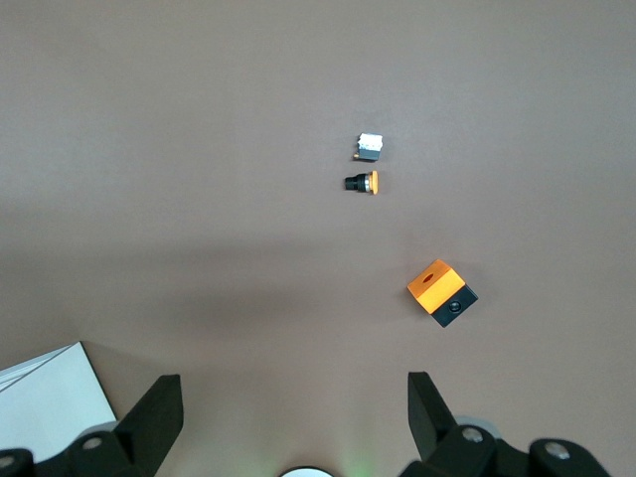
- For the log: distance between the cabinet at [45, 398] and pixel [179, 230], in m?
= 0.318
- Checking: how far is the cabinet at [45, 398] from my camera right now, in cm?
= 56.8
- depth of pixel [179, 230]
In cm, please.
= 65.1
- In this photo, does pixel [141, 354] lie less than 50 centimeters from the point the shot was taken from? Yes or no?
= No.
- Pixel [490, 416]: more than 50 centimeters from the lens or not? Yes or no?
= Yes.
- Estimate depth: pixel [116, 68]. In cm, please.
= 61.2
